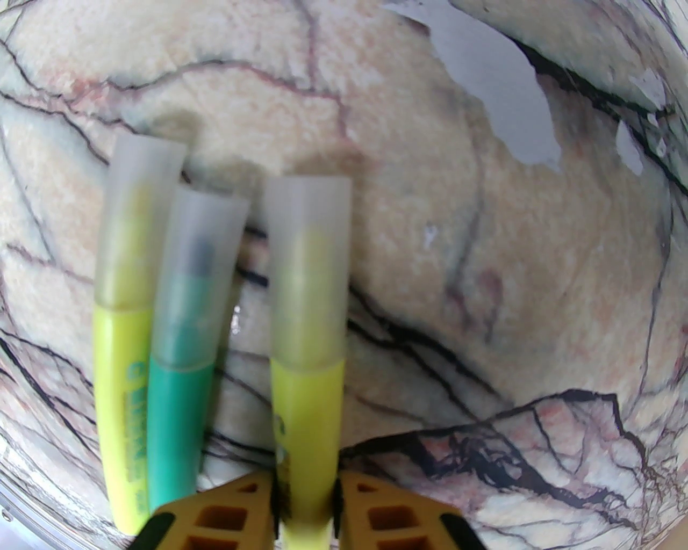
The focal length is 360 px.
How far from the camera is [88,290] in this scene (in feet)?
0.264

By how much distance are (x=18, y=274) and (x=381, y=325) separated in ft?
0.344

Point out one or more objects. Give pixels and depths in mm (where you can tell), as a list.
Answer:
- green pen (177, 418): 74 mm
- yellow pen (121, 386): 73 mm
- clear cap (307, 274)

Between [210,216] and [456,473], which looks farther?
[456,473]

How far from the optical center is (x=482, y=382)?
8.0cm

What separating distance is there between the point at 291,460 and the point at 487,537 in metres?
0.101

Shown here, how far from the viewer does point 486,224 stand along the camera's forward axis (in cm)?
6.9

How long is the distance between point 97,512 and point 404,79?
0.631ft

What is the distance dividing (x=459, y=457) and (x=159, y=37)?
0.133 m

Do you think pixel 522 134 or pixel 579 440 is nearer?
pixel 522 134

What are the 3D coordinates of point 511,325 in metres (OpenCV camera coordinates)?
(0.048, 0.011, 0.075)

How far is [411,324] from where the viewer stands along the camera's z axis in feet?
0.251

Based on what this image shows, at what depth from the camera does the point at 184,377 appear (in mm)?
71

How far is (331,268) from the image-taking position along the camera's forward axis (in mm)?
64

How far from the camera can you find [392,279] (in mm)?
74

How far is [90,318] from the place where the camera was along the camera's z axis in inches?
3.25

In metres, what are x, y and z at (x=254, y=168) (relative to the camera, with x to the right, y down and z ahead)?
(-0.011, -0.022, 0.070)
